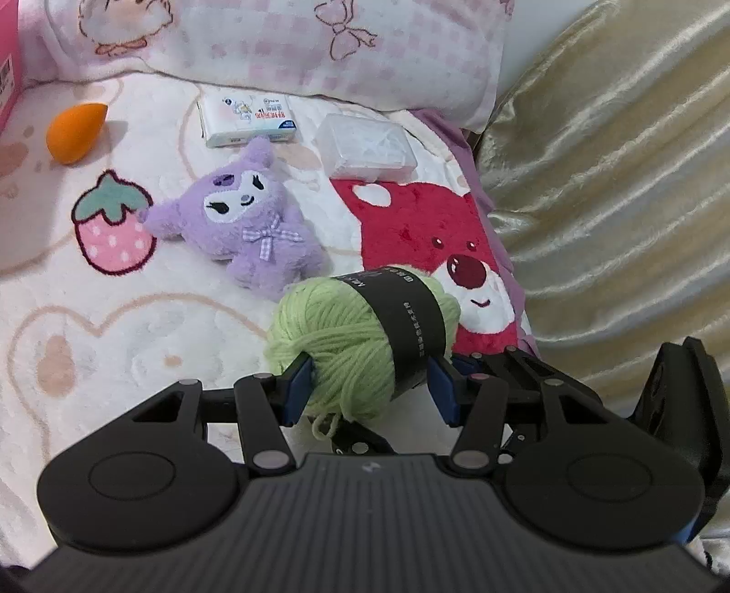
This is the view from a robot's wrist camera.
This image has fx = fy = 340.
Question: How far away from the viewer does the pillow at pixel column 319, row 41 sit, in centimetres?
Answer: 26.4 centimetres

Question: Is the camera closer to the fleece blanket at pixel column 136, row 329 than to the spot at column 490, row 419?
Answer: no

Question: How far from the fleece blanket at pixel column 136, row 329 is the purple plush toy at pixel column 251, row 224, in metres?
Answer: 0.095 metres

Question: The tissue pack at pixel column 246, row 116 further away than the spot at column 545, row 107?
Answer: no

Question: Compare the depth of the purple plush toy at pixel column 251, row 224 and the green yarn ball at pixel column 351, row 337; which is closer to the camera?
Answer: the green yarn ball

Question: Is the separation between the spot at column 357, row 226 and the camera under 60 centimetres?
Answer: yes

